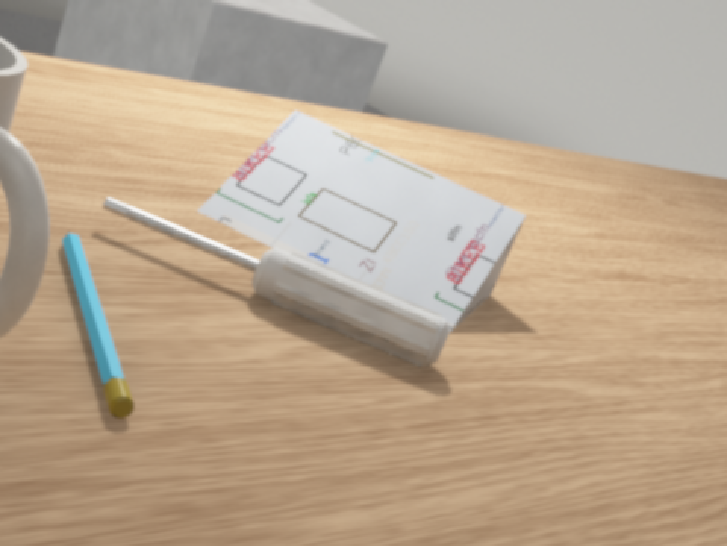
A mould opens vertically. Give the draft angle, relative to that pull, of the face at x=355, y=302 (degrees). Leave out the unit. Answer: 23
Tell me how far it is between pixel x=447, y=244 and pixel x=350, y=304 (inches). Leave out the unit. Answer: 4
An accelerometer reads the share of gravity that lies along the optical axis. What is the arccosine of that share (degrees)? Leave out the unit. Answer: 73
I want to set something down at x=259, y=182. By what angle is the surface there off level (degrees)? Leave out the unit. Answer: 28
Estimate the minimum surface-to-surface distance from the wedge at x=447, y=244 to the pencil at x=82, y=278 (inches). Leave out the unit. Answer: 4
